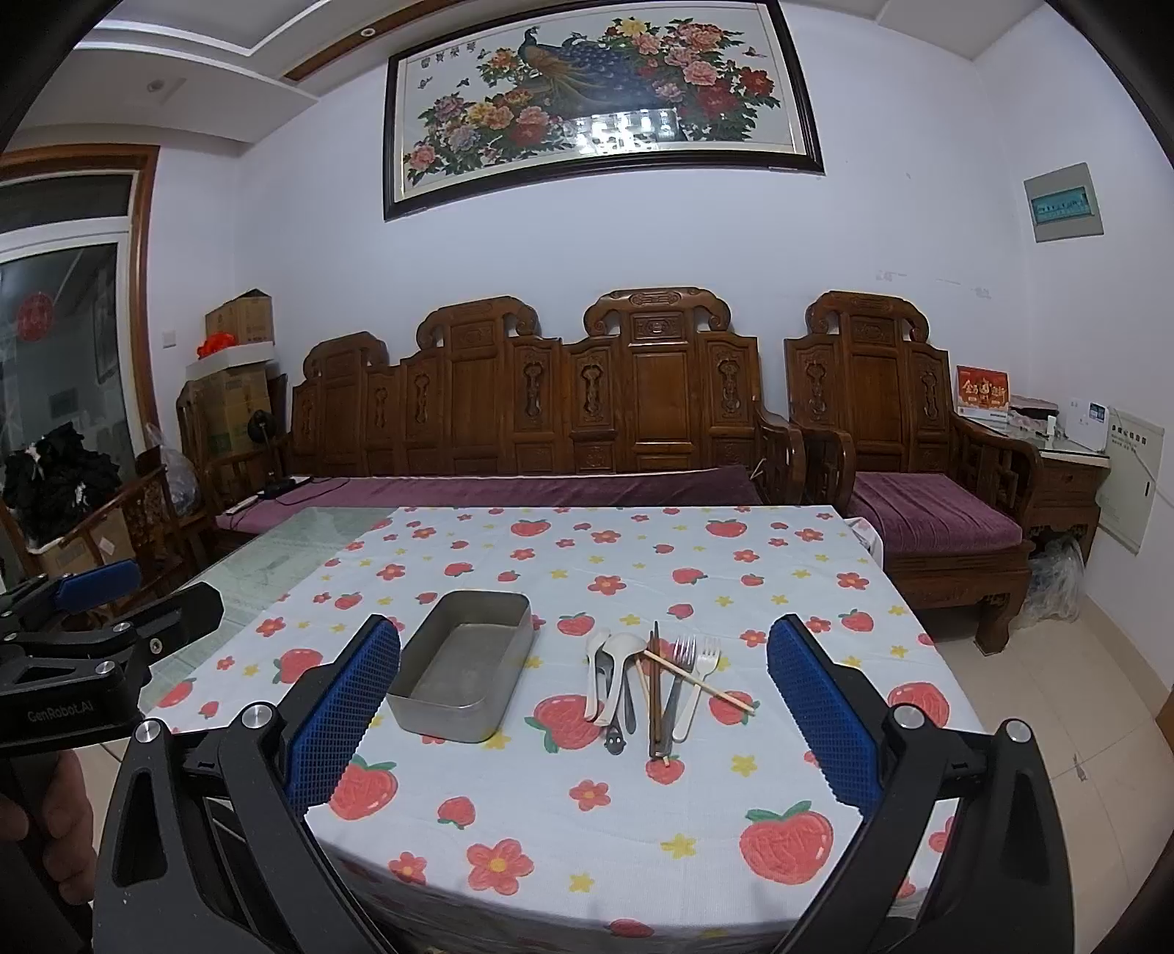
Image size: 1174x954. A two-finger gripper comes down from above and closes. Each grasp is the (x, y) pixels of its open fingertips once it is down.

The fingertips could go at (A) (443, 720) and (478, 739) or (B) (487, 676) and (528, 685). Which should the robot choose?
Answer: B

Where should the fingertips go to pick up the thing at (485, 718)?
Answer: [[491, 671], [522, 698]]

